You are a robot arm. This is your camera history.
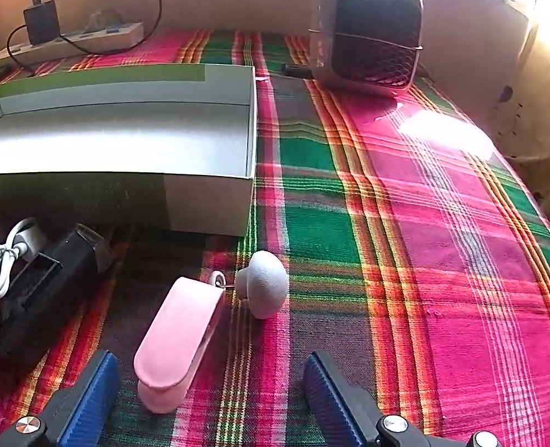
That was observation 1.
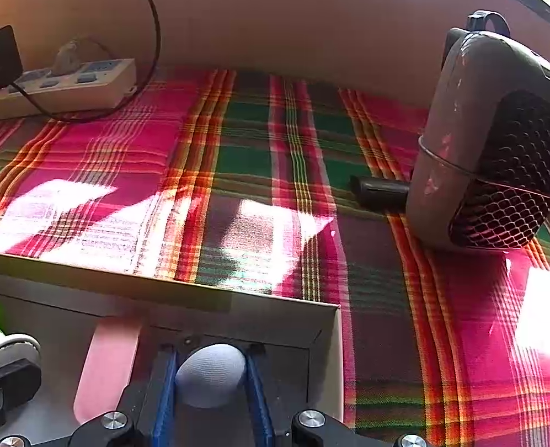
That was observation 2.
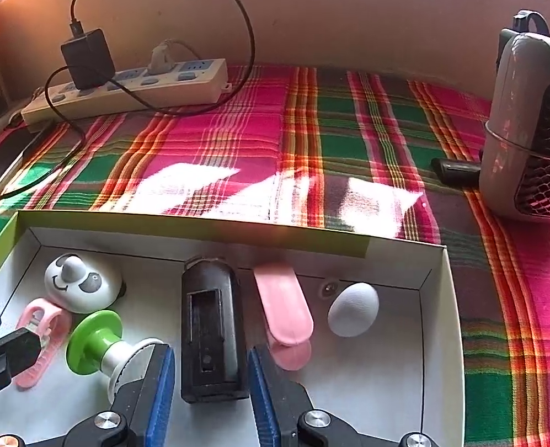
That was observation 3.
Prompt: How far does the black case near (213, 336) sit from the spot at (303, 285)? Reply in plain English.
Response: Estimated: 5.7 centimetres.

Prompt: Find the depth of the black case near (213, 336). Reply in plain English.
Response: I'd say 12.8 centimetres.

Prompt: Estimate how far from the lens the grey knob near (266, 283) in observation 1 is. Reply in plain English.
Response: 12.0 centimetres or so.

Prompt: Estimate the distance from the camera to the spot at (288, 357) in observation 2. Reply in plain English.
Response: It's about 13.0 centimetres away.

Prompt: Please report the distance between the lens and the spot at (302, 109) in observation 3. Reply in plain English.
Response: 30.7 centimetres from the camera.

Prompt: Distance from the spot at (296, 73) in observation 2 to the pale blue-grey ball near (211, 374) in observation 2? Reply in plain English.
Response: It's about 35.2 centimetres.

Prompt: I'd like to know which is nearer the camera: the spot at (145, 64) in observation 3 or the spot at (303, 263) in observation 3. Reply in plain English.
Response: The spot at (303, 263) in observation 3, I think.

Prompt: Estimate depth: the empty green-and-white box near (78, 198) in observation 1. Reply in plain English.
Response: 14.0 centimetres from the camera.

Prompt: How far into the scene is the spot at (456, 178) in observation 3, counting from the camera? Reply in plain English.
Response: 23.3 centimetres.

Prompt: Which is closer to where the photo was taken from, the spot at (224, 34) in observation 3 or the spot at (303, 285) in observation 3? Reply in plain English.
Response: Should be the spot at (303, 285) in observation 3.

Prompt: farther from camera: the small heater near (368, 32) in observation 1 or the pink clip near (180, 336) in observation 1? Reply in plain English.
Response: It would be the small heater.

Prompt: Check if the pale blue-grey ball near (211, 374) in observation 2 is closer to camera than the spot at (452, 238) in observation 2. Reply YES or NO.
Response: YES

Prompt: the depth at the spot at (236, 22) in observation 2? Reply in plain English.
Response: 32.5 centimetres, roughly.

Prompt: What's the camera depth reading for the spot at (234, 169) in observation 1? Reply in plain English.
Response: The depth is 19.9 centimetres.

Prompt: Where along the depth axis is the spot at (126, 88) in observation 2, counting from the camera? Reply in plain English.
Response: I'd estimate 28.1 centimetres.

